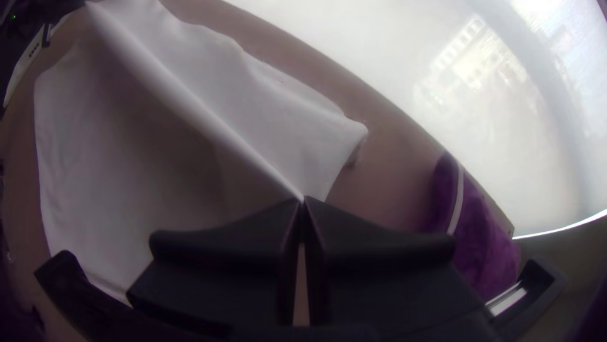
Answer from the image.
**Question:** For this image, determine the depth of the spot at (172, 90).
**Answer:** 20.2 centimeters

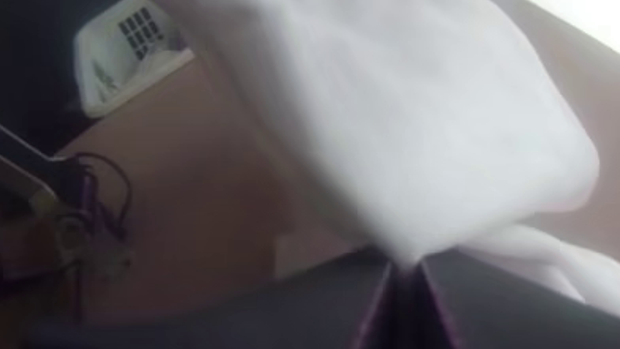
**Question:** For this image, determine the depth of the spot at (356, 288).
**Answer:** 7.4 centimeters

